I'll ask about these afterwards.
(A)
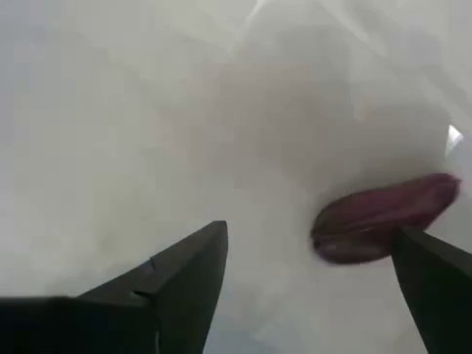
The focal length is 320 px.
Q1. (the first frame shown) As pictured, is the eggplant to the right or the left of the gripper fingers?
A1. Right.

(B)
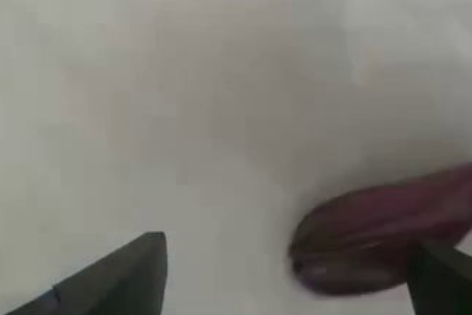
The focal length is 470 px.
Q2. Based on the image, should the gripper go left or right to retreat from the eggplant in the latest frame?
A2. Left.

